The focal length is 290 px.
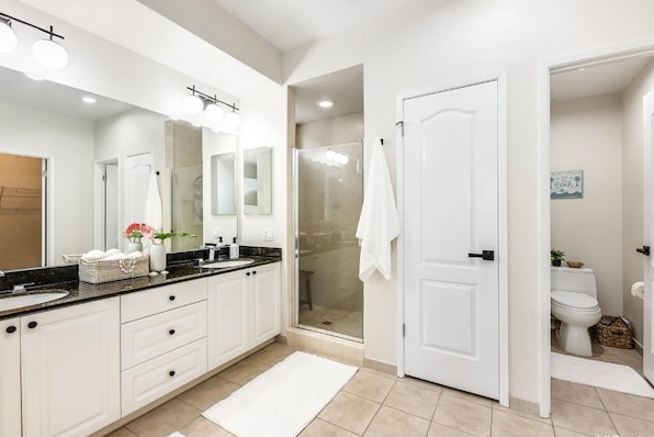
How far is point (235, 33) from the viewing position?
7.62 ft

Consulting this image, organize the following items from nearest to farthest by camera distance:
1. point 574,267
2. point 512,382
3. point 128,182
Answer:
point 512,382 < point 128,182 < point 574,267

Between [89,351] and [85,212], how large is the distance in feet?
3.29

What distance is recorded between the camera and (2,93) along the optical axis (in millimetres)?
1711

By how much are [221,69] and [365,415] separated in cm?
292

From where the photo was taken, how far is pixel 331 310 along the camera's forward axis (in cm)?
291

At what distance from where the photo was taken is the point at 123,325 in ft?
5.55

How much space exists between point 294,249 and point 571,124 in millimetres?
3340

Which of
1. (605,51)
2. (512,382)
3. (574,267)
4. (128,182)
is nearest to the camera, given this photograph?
(605,51)

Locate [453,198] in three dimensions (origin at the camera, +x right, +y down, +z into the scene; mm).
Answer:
(899, -145, 1997)

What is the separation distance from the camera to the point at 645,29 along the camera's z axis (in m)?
1.49

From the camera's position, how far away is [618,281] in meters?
2.91

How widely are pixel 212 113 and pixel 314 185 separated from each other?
1.21m

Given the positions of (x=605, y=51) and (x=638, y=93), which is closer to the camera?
(x=605, y=51)

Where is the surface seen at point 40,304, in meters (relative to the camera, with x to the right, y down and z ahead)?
(-1.36, 0.41, 1.42)

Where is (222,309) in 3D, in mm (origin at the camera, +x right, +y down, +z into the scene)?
(-813, 703, 2280)

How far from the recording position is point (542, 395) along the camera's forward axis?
5.71 ft

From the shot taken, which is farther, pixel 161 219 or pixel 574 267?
pixel 574 267

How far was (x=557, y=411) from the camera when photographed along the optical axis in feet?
5.87

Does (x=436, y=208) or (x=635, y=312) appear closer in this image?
(x=436, y=208)

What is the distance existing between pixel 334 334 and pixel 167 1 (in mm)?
2823

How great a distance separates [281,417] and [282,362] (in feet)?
2.22

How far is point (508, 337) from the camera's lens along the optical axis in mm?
1842
